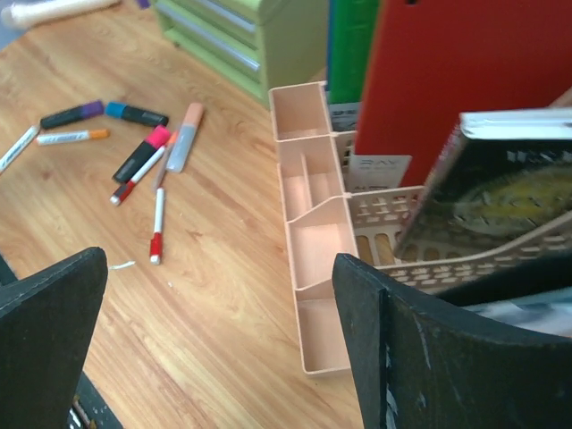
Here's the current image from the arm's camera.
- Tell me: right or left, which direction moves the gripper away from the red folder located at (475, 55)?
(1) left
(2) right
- 1
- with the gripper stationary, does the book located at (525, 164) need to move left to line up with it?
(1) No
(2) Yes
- 2
